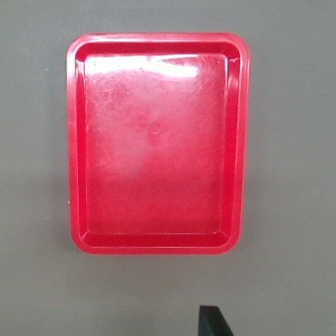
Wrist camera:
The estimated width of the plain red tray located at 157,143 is 26.3 centimetres.
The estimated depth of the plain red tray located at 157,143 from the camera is 59.8 centimetres.
